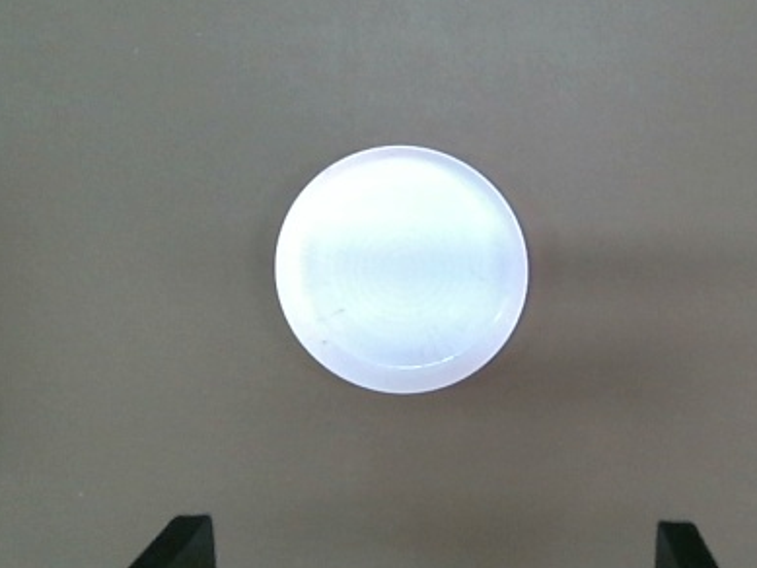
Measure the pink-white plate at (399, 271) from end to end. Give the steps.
Physical span ≈ 18.4 cm
Edges: (275, 270), (528, 270)
Apparent span = 528 − 275 = 253 px
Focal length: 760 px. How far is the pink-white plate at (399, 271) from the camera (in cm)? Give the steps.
Depth = focal length × physical span ÷ apparent span = 760 × 18.4 ÷ 253 = 55.3 cm
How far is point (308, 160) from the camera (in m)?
0.550
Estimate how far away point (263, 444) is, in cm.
58.9
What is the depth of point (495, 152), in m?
0.550
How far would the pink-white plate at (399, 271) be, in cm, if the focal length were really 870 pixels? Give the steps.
Depth = focal length × physical span ÷ apparent span = 870 × 18.4 ÷ 253 = 63.3 cm
